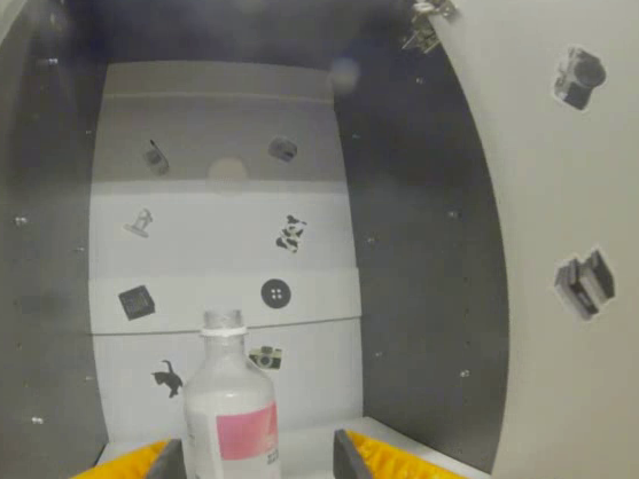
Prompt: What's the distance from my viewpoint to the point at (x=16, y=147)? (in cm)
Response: Depth: 19.1 cm.

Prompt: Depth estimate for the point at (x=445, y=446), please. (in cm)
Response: 32.8 cm, roughly.

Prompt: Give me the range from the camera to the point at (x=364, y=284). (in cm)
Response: The depth is 52.3 cm.

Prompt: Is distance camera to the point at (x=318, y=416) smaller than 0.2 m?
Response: no

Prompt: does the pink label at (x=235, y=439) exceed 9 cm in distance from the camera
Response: yes

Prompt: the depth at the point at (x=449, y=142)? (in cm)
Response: Estimated at 34.5 cm.

